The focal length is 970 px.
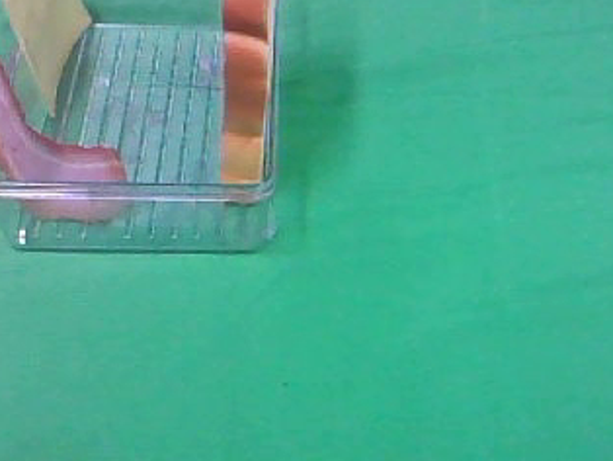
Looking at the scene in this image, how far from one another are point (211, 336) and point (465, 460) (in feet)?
0.395

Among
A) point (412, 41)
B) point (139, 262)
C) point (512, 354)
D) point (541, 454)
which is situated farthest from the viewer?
point (412, 41)

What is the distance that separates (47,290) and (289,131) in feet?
0.497

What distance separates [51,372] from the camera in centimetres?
41.2

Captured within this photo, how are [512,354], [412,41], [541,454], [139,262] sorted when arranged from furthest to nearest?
[412,41], [139,262], [512,354], [541,454]

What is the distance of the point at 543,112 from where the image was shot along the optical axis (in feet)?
1.724

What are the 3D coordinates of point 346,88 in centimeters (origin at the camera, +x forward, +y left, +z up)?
(53.6, -2.2, 7.7)

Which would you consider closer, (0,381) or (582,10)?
(0,381)

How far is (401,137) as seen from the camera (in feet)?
1.678

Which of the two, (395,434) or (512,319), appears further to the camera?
(512,319)

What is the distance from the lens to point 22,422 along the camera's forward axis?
1.296ft

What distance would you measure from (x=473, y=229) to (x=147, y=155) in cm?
16.8

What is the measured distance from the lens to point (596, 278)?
0.449 m

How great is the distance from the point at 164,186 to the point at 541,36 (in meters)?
0.256

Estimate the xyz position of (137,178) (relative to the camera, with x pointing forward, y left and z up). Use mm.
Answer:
(490, 84, 26)

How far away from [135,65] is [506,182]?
0.701ft

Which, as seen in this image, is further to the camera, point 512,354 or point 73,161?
point 73,161

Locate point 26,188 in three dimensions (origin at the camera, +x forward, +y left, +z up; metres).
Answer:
(0.435, 0.124, 0.018)

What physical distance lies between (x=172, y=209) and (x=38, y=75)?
11.4 centimetres

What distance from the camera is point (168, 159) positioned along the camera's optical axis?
19.58 inches

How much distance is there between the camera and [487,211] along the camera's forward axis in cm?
47.6

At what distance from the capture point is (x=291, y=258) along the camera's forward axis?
0.455 m

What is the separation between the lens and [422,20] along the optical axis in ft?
1.897
